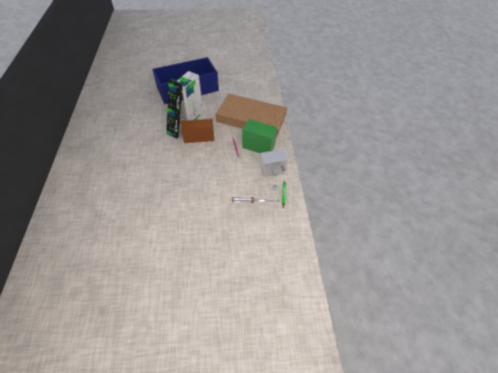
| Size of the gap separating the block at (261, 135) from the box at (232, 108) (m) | 0.031 |
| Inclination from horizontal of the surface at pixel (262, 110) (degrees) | 0 |
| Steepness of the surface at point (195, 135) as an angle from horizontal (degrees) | 90 |
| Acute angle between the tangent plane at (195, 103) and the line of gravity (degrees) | 0 |
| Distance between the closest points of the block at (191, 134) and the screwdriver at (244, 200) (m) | 0.251 |
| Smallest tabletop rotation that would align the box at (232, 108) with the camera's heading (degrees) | 73 |
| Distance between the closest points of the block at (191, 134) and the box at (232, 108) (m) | 0.054 |
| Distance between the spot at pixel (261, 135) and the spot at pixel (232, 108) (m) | 0.210 |
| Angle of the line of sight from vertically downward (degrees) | 36 |
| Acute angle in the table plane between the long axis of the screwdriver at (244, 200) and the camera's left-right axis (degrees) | 1 |
